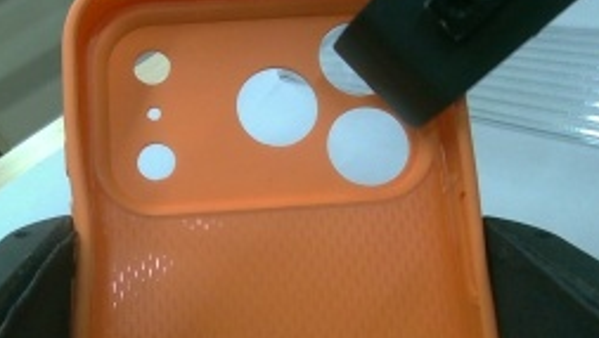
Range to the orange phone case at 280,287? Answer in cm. I'd estimate 9.0cm.
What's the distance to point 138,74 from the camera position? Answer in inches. I'd estimate 3.8in.
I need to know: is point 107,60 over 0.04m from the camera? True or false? True
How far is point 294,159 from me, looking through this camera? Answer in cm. That's 9.7cm.
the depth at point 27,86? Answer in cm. Estimated at 138.3cm.
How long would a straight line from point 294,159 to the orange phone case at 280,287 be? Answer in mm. approx 24mm
